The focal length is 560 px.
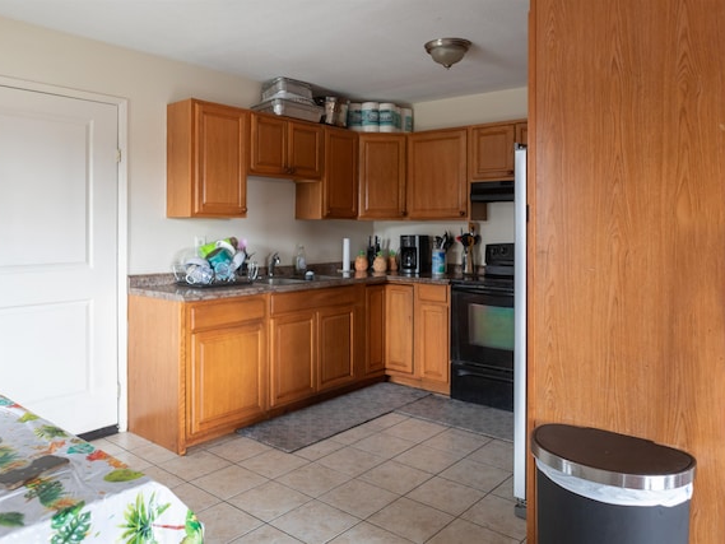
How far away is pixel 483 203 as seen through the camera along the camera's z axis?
4546 mm

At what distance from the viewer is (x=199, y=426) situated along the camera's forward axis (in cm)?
319

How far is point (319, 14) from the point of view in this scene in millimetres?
2908

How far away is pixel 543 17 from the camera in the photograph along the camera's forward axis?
1.86 m

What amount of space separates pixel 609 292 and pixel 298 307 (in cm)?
236

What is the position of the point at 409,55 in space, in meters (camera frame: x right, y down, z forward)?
(0.30, -1.38, 3.61)

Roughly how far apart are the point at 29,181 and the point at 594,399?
9.71 ft

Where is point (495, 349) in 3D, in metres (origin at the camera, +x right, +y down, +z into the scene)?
(0.92, 0.54, 3.96)

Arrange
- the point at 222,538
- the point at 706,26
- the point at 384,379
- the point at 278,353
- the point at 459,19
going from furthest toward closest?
the point at 384,379
the point at 278,353
the point at 459,19
the point at 222,538
the point at 706,26

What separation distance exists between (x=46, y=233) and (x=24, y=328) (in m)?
0.53

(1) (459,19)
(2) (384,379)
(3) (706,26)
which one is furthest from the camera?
(2) (384,379)

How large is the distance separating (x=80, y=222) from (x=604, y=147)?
2804 millimetres

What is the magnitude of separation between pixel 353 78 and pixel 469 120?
3.77 feet

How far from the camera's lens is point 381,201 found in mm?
4723

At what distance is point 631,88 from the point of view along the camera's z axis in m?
1.71

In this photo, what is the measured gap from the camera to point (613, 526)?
1485 mm

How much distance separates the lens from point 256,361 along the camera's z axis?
3510 millimetres

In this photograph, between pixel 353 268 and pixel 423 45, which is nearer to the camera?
pixel 423 45

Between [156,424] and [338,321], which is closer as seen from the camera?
[156,424]

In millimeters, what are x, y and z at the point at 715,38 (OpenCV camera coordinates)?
(973, -643, 1579)

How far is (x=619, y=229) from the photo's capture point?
175 cm

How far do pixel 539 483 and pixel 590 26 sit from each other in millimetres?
1405

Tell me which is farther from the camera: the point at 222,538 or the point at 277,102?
the point at 277,102
